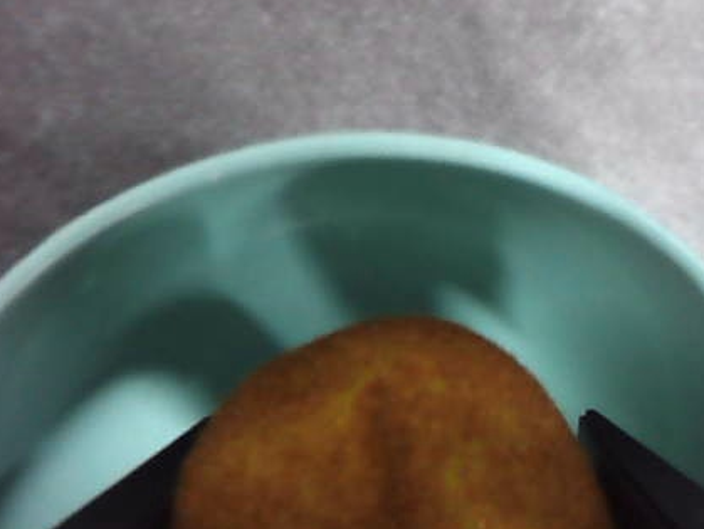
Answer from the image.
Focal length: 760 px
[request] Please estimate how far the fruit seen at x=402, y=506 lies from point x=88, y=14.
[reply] Somewhere around 0.101 metres.
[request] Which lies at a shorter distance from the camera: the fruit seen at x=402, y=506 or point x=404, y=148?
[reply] The fruit seen at x=402, y=506 is nearer.
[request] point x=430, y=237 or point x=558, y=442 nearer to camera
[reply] The closer one is point x=558, y=442.
